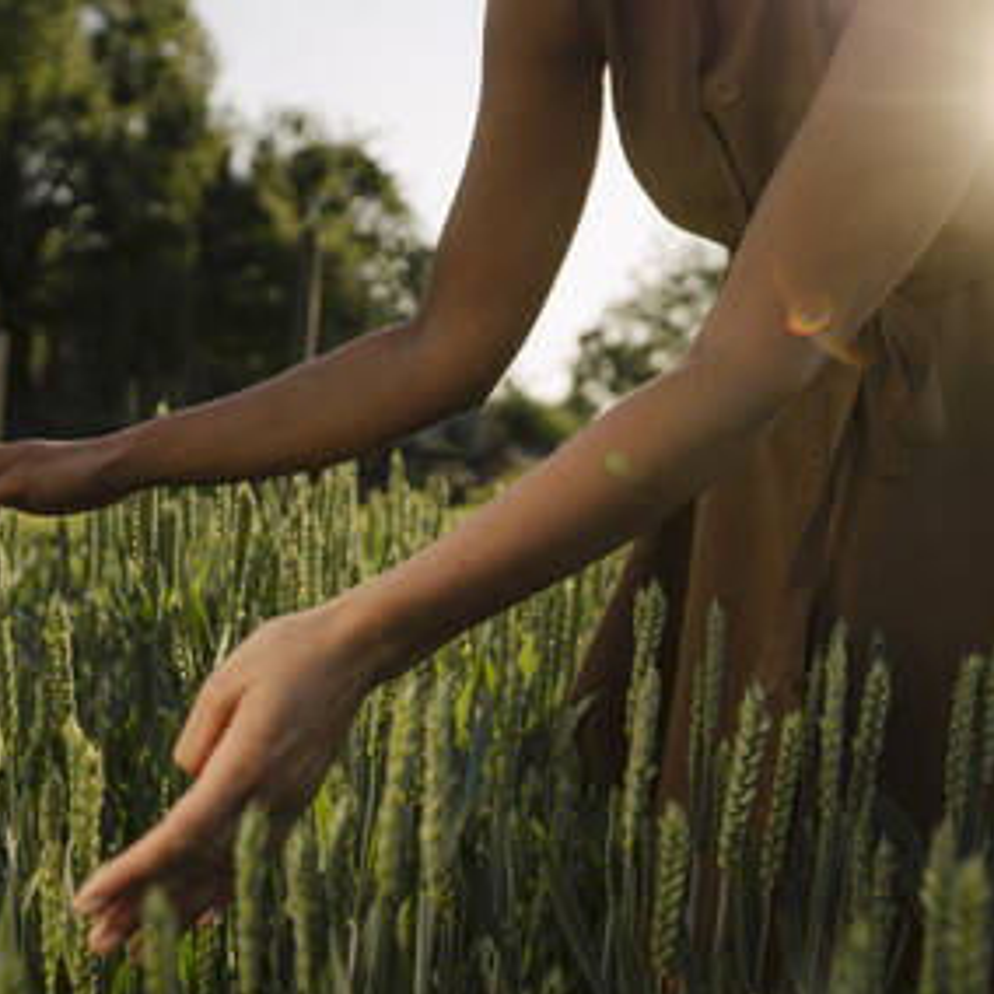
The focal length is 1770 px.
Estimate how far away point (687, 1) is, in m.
0.826
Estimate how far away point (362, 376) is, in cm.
87.5
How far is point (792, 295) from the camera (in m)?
0.605
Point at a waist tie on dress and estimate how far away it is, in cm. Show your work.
Pixel: (866, 428)
Edge pixels: (796, 614), (918, 309)
Span in the image = √((918 - 796)² + (614 - 309)²) = 328 px
Physical span ≈ 15.5 cm
Distance = focal length · physical span / span in the image = 1770 · 15.5 / 328 = 83.6 cm
